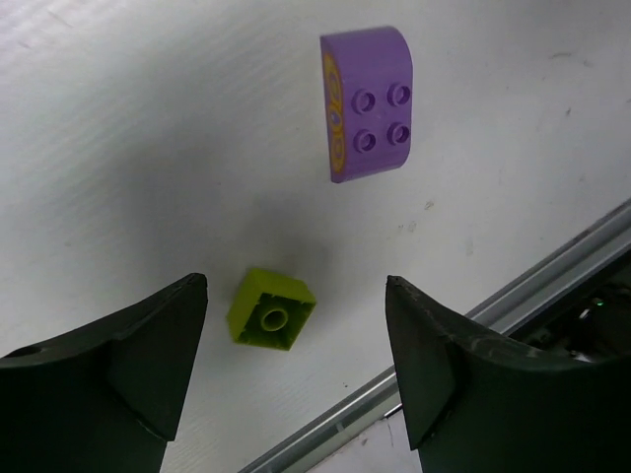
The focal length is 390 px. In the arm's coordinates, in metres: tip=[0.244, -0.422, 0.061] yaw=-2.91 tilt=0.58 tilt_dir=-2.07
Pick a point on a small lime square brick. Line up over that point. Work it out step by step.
Small lime square brick: at (272, 304)
Where the gripper would land: (261, 237)
Error right in the picture ≈ -0.001 m
Error up in the picture ≈ -0.027 m
Picture right, in the arm's axes = (cos(yaw), sin(yaw)) = (cos(-2.91), sin(-2.91)) = (-0.973, -0.230)
Picture up, in the arm's axes = (-sin(yaw), cos(yaw)) = (0.230, -0.973)
Move = error right * picture right + error up * picture up = -0.001 * (-0.973, -0.230) + (-0.027) * (0.230, -0.973) = (-0.005, 0.027) m
New position = tip + move = (0.244, -0.422) + (-0.005, 0.027) = (0.239, -0.395) m
Length of the move = sqrt((-0.005)^2 + 0.027^2) = 0.027 m
Lined up to begin with (within 0.02 m)? 0.027 >= 0.02, so no
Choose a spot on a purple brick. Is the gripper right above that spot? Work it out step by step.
Purple brick: at (367, 63)
Where the gripper would land: (261, 237)
Error right in the picture ≈ 0.041 m
Error up in the picture ≈ 0.076 m
Picture right, in the arm's axes = (cos(yaw), sin(yaw)) = (cos(-2.91), sin(-2.91)) = (-0.973, -0.230)
Picture up, in the arm's axes = (-sin(yaw), cos(yaw)) = (0.230, -0.973)
Move = error right * picture right + error up * picture up = 0.041 * (-0.973, -0.230) + 0.076 * (0.230, -0.973) = (-0.022, -0.083) m
New position = tip + move = (0.244, -0.422) + (-0.022, -0.083) = (0.222, -0.505) m
Length of the move = sqrt((-0.022)^2 + (-0.083)^2) = 0.086 m
Lined up (within 0.02 m)? 0.086 >= 0.02, so no
